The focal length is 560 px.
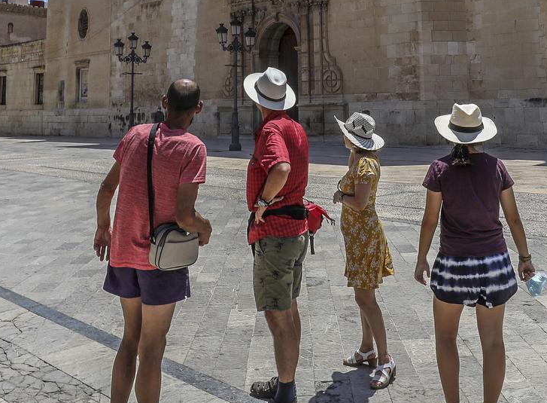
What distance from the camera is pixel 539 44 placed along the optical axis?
15.8 metres

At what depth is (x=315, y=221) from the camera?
2999mm

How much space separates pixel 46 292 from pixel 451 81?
15.2 m

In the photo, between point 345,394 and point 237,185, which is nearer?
point 345,394

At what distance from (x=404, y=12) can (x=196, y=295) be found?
15159 mm

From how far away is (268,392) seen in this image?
3.01 m

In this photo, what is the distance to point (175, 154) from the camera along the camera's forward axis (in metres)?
2.37

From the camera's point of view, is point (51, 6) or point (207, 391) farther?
point (51, 6)

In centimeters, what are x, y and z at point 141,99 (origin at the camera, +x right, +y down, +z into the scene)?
(-612, -474, 2597)

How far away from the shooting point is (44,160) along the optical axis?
649 inches

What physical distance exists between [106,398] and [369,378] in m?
1.45

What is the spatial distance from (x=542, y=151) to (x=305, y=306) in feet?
44.1

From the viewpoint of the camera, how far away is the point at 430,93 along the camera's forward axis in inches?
682

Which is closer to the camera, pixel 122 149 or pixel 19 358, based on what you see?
pixel 122 149

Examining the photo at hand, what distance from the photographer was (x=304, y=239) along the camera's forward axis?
9.58 ft

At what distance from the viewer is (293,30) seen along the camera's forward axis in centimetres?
2090

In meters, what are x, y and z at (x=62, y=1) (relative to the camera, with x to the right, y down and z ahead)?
(-11.65, -11.08, 30.56)

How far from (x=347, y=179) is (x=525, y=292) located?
238cm

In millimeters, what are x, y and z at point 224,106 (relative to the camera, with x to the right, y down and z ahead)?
(-1966, -3827, 22490)

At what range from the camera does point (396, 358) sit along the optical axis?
3594 millimetres

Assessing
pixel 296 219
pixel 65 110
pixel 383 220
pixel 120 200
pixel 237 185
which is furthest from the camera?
pixel 65 110

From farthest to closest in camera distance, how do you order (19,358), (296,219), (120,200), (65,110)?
1. (65,110)
2. (19,358)
3. (296,219)
4. (120,200)

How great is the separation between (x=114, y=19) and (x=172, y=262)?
91.1ft
